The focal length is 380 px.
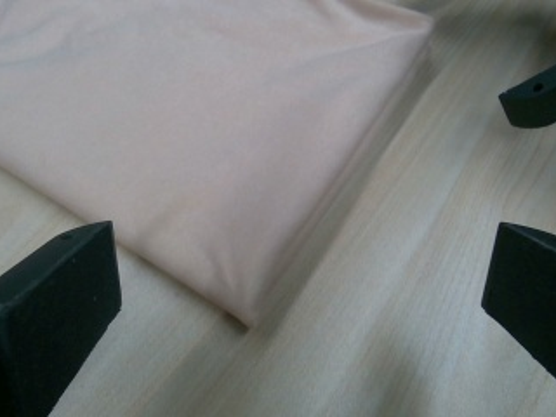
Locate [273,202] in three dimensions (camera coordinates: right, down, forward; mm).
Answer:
(-2, -2, 145)

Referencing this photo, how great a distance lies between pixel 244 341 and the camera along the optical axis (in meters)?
0.12

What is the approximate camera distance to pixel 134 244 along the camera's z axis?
0.13 m

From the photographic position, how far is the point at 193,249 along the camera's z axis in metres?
0.13

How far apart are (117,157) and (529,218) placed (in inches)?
6.48

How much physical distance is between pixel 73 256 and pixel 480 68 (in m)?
0.20

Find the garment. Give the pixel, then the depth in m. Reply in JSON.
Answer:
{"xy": [186, 164], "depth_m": 0.153}

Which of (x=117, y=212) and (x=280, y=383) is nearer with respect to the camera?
(x=280, y=383)

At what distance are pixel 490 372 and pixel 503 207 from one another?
0.06 meters

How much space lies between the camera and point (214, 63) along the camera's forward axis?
0.611 ft

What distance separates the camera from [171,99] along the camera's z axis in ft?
0.56

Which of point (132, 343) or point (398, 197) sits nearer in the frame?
point (132, 343)

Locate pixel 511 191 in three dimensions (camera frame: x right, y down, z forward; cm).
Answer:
(9.3, -0.7, 15.2)

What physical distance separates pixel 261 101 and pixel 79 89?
8.6cm

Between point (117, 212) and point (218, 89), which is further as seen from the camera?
point (218, 89)

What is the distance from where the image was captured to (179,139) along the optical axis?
0.525 feet

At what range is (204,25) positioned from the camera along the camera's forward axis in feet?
0.66

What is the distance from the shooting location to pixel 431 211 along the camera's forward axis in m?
0.15
